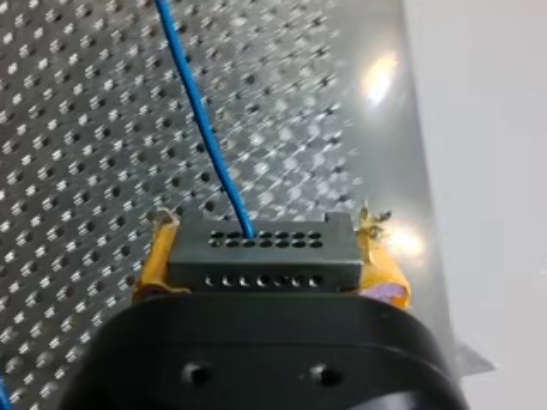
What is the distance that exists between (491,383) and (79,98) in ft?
1.159

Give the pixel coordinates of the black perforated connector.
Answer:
[288,270]

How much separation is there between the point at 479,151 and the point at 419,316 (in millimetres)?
126

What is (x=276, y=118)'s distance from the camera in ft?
1.149

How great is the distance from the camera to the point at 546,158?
1.230ft

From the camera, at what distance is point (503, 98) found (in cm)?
37.2

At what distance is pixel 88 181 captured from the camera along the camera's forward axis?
1.118ft

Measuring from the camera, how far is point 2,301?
336mm

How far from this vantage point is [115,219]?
34.2cm

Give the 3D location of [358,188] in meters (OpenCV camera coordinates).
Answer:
(0.058, -0.011, 0.353)

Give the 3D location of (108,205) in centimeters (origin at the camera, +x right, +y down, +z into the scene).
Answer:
(-11.0, 0.1, 34.1)

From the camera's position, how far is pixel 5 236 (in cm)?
33.6

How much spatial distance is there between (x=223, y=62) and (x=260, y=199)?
0.316ft

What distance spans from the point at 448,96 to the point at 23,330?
0.333 metres

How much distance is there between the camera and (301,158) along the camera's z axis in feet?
1.151
